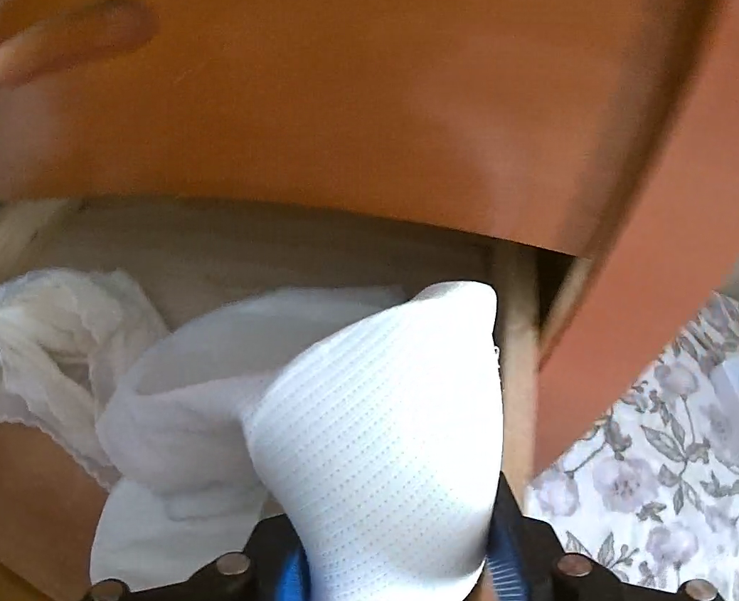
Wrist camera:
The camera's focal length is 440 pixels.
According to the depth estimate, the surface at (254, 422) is 0.094 m from the camera.
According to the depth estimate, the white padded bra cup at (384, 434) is 0.090 m from the camera.
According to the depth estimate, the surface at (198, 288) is 0.253 m from the camera.
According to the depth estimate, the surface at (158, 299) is 0.247 m from the camera.
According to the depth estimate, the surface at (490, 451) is 0.097 m from the camera.
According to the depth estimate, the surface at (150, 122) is 0.126 m from the camera.
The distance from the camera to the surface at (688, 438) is 0.349 m.
